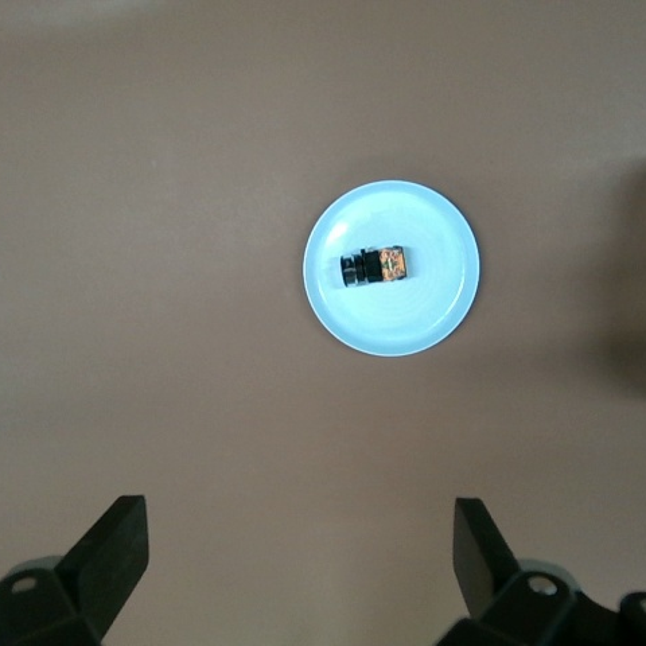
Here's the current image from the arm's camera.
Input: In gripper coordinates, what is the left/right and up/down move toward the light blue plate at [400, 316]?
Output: Right by 8.2 centimetres, then up by 3.9 centimetres.
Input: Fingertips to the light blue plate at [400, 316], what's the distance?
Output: ~42.3 centimetres.
